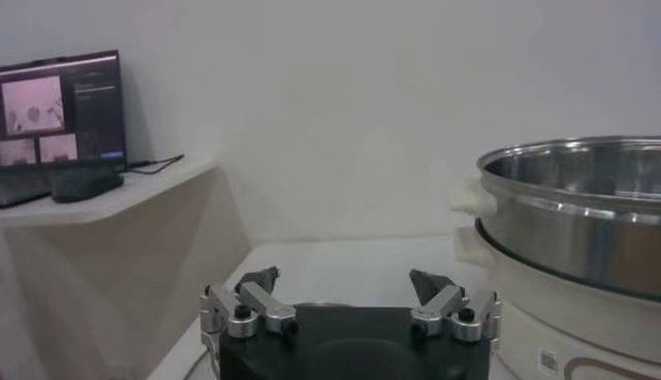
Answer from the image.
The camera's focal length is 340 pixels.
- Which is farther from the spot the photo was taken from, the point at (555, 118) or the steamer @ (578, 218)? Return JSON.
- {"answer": "point at (555, 118)"}
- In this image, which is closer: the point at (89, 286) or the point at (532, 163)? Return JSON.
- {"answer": "point at (532, 163)"}
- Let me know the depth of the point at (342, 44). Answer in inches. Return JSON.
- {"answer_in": 26.3}
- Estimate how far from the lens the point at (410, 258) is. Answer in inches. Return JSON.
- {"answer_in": 25.2}
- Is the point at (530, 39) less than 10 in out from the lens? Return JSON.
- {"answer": false}
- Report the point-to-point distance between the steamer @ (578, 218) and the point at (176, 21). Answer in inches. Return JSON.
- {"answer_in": 30.6}
